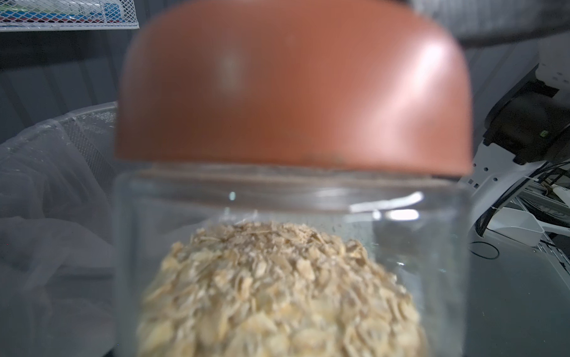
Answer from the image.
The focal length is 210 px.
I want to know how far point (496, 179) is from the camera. 12.9 inches.
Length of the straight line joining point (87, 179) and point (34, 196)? 2.4 inches.
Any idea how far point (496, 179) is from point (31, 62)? 30.2 inches.
